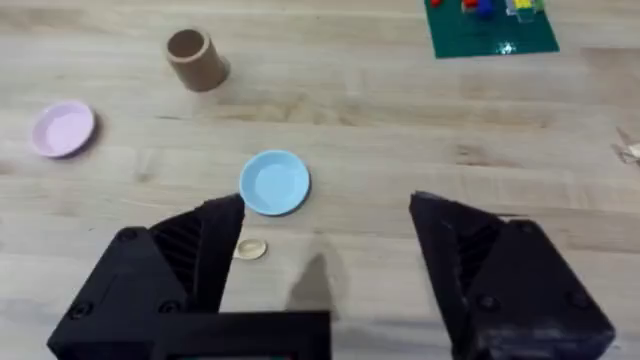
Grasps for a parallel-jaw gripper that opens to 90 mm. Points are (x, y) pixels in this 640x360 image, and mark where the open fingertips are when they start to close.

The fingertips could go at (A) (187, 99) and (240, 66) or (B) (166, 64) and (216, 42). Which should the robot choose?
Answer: B

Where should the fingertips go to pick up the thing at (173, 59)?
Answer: [[166, 73], [223, 47]]

